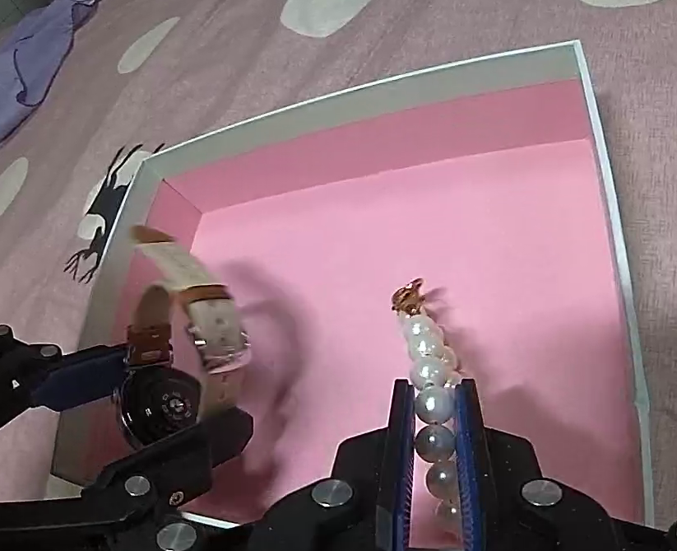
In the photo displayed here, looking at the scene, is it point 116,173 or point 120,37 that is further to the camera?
point 120,37

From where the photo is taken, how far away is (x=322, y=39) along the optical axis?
29.3 centimetres

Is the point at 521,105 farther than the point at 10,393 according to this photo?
Yes

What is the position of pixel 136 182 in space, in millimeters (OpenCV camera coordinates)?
(-97, -43, 225)

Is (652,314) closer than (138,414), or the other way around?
(652,314)

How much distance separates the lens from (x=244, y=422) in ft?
0.516

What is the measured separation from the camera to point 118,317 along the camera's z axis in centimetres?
20.8

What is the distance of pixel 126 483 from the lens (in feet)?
0.346

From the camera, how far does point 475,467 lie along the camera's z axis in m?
0.086

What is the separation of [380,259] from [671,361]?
11.3 cm

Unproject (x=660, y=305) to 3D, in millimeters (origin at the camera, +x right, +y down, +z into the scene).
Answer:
(100, 10, 135)

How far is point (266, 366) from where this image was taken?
0.651 ft

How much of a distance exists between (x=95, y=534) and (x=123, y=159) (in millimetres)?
287

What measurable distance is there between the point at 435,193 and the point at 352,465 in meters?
0.132

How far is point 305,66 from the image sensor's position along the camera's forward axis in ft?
0.937

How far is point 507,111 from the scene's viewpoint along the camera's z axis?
6.85 inches

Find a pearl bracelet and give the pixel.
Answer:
[433, 383]

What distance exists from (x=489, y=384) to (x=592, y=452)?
40 mm
